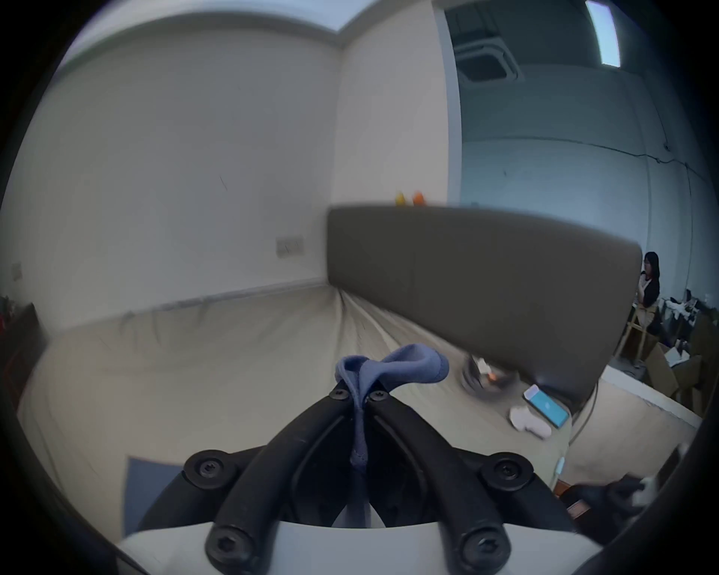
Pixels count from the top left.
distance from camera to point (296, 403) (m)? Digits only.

0.456

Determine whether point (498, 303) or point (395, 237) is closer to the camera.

point (498, 303)

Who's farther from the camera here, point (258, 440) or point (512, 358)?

point (512, 358)

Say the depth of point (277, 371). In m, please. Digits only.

0.557

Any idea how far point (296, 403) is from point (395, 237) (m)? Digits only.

0.689

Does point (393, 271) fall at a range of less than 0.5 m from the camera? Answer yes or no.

No

